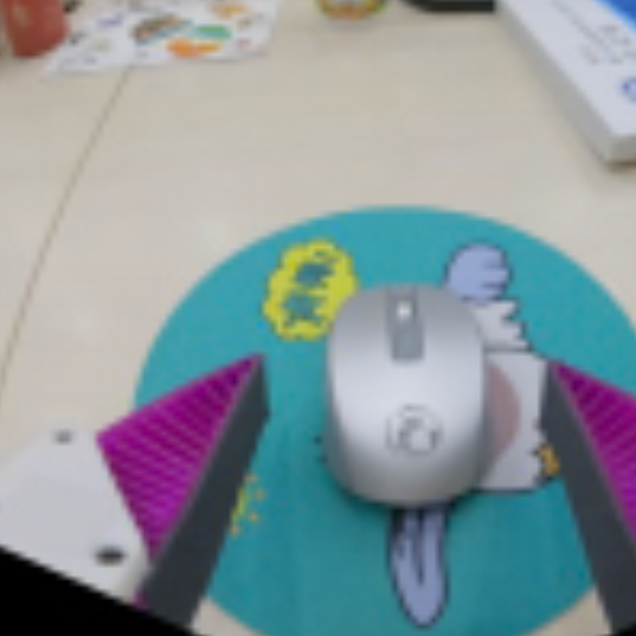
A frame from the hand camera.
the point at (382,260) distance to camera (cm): 26.8
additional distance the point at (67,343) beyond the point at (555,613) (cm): 9.4
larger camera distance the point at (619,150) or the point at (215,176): point at (215,176)
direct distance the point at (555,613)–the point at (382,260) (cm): 17.9
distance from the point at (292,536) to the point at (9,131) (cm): 36.0
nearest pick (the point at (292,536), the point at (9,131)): point at (292,536)
